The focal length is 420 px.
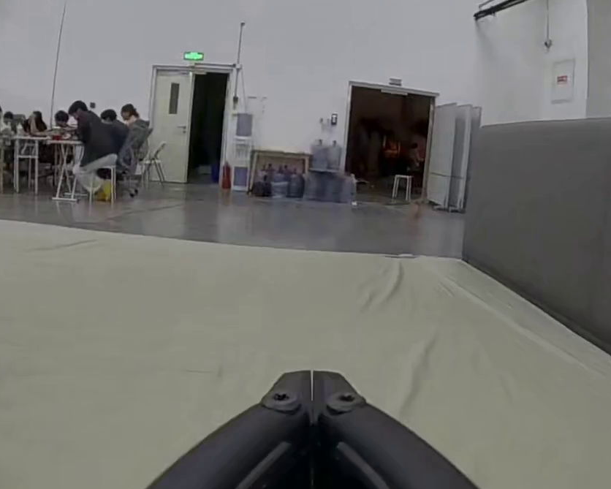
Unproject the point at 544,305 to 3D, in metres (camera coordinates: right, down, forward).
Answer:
(0.627, 0.177, 0.977)

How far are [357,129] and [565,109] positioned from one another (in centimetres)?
414.4

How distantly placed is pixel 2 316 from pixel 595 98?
8.481 metres

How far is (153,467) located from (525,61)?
9.025 m

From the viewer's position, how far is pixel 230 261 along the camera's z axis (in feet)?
4.152

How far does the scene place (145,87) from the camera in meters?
6.513

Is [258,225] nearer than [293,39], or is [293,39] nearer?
[258,225]

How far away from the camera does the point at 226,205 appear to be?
547.5 centimetres

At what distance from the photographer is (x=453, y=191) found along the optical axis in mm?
6565

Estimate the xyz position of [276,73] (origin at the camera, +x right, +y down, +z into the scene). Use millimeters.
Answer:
(-506, -2933, 6721)

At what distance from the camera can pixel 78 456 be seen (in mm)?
411

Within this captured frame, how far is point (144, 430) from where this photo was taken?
1.593ft

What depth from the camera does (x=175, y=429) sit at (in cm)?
49.9

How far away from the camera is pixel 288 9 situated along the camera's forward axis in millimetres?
6460

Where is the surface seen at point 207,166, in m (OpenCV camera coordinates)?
(-1.810, -1.411, 7.378)

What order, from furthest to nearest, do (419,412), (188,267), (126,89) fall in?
(126,89) > (188,267) > (419,412)

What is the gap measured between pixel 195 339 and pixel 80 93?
734.2cm

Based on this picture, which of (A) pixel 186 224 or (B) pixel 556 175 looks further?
(A) pixel 186 224

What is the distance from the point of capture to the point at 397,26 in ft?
22.050

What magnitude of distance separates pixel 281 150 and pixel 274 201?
1215 millimetres

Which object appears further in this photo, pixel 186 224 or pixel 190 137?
pixel 190 137

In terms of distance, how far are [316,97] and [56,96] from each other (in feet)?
15.641

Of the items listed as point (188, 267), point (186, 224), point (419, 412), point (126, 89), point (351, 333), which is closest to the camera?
point (419, 412)
